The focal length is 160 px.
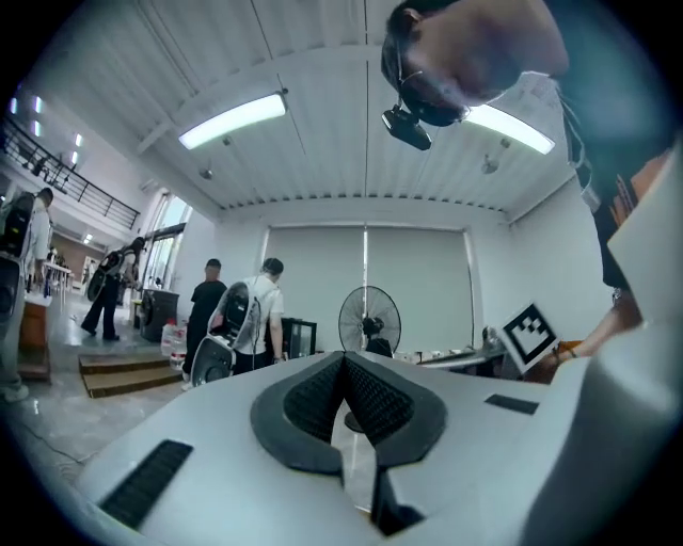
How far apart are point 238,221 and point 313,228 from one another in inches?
57.41

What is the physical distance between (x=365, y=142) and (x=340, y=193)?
955mm

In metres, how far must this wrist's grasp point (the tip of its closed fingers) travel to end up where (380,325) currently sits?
1.498

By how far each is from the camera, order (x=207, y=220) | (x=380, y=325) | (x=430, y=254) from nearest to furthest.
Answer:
(x=380, y=325) < (x=430, y=254) < (x=207, y=220)

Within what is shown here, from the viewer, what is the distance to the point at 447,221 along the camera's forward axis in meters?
2.225

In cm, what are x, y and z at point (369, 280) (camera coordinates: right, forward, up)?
(41.9, 235.3, -14.2)

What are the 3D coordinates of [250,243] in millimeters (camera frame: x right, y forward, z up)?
(-1555, 2498, 475)

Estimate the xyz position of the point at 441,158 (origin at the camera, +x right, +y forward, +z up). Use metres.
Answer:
(1.193, 1.498, 1.358)

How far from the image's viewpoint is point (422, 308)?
7.145 feet

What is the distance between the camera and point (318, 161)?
1751mm

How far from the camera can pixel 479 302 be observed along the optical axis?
76.77 inches

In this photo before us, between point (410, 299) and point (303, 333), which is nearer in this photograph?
point (303, 333)

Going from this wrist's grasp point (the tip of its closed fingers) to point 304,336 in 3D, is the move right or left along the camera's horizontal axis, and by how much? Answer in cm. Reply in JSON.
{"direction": "left", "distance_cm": 37.1}

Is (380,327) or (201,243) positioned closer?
(380,327)

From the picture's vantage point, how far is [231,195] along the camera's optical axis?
2.305m

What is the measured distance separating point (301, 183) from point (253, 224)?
1.152 m

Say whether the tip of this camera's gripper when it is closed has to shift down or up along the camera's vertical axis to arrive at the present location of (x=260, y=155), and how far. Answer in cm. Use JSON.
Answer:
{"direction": "up", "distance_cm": 148.9}

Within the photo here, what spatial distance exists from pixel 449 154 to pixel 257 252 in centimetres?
302.4

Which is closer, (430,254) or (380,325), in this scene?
(380,325)

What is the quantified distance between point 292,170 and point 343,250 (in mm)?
1370

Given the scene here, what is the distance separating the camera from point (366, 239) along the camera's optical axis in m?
2.517

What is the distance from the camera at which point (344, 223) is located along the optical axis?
2537 millimetres

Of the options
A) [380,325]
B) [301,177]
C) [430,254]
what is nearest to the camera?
[380,325]

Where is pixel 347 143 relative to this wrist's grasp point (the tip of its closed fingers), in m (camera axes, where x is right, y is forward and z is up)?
(0.056, 1.375, 1.464)

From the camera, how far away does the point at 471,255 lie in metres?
2.205

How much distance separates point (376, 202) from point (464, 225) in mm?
1529

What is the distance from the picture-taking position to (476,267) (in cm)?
208.1
